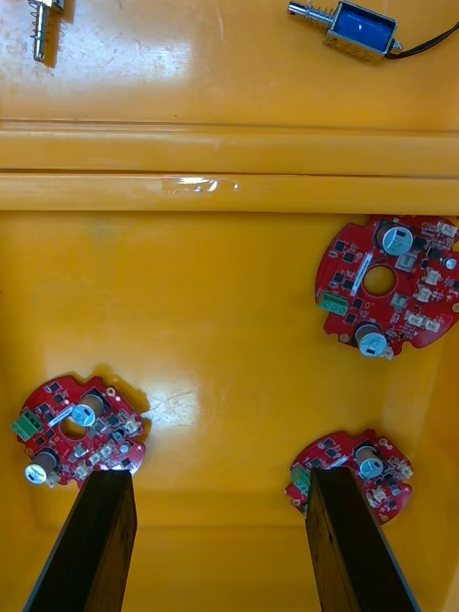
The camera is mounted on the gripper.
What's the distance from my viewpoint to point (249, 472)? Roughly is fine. roughly 12 inches
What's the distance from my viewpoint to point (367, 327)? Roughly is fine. roughly 10 inches
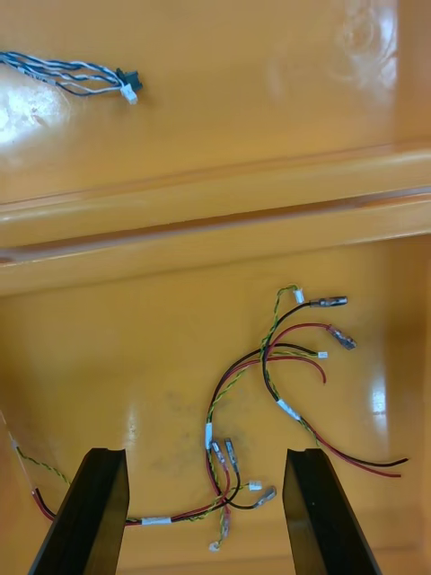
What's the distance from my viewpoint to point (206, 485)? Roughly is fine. roughly 11 inches
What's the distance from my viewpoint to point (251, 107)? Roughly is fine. roughly 8 inches
